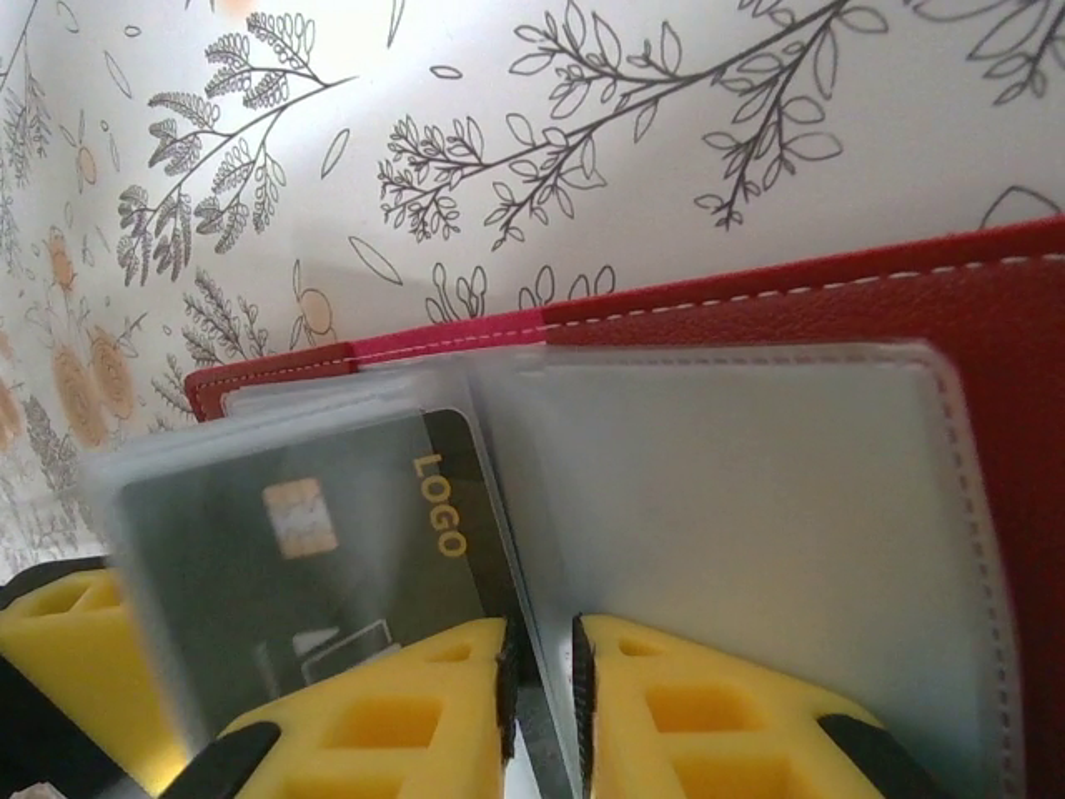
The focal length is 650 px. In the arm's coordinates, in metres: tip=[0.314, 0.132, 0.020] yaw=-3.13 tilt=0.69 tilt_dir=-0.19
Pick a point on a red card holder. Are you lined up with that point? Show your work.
Red card holder: at (982, 295)
Going straight down, the gripper lands at: (554, 638)
Error right in the image ≈ 0.045 m
Error up in the image ≈ 0.053 m
Image right, in the arm's axes = (cos(yaw), sin(yaw)) = (cos(-3.13), sin(-3.13)) = (-1.000, -0.012)
Image up, in the arm's axes = (-sin(yaw), cos(yaw)) = (0.012, -1.000)
Move = error right × image right + error up × image up = 0.045 × (-1.000, -0.012) + 0.053 × (0.012, -1.000) = (-0.044, -0.054) m
Goal = tip + move = (0.314, 0.132) + (-0.044, -0.054) = (0.270, 0.078) m
Distance to move = √((-0.044)² + (-0.054)²) = 0.070 m
Lined up (within 0.02 m)? 0.070 ≥ 0.02, so no
